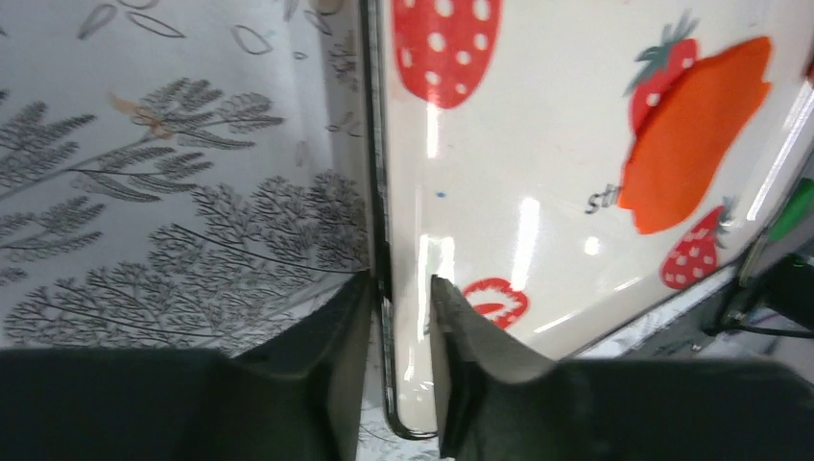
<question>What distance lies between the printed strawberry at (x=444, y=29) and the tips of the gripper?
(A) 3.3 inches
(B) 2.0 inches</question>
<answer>A</answer>
